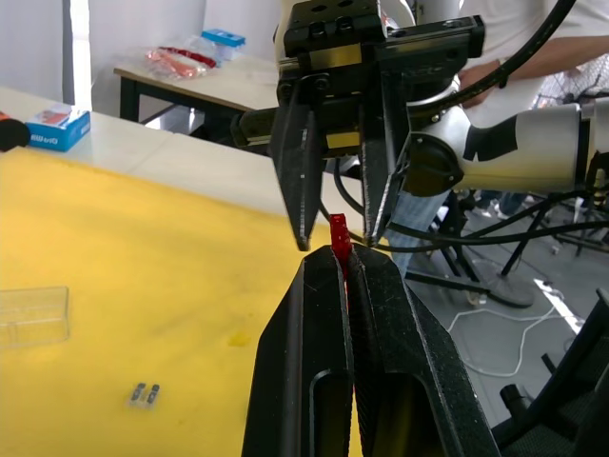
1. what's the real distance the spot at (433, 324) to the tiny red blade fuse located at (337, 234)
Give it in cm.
about 3.5 cm
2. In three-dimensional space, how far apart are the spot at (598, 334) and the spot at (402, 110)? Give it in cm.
about 55.8 cm
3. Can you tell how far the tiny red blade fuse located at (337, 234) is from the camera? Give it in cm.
about 9.5 cm
